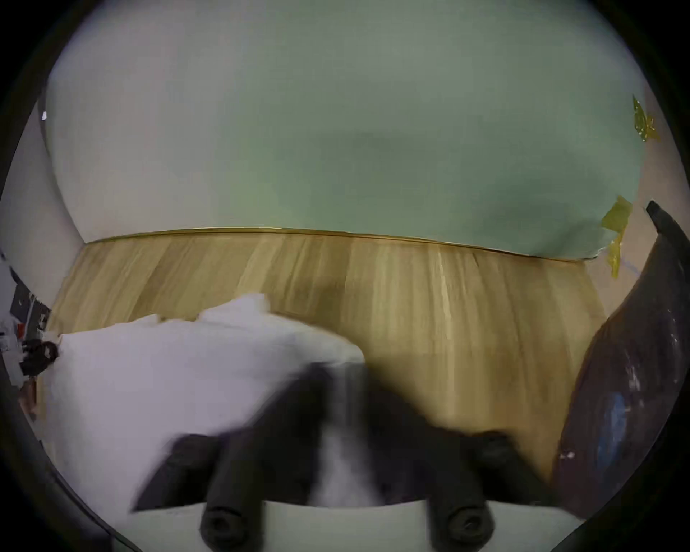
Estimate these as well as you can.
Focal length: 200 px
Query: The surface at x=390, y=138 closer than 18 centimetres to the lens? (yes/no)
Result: yes
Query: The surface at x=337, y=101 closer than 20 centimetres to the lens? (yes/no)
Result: yes
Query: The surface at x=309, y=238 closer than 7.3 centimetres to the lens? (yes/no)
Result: no
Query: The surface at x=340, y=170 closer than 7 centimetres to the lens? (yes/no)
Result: no
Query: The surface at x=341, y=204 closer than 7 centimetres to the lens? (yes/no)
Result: no
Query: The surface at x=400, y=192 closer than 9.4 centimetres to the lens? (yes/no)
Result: no
